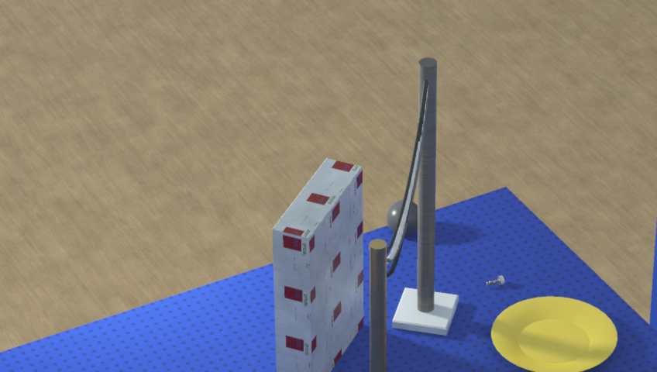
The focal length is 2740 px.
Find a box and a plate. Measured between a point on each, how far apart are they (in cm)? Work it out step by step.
Box: pixel (319, 270), depth ≈ 385.0 cm
Plate: pixel (554, 335), depth ≈ 405.1 cm
Offset in the image plane ≈ 36.1 cm
Depth offset = 405.1 - 385.0 = 20.1 cm
Total distance = √(offset in the image plane² + depth offset²) = √(36.1² + 20.1²) = 41.3 cm
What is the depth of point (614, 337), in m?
4.025
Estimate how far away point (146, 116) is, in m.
6.218
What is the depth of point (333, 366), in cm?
399.9
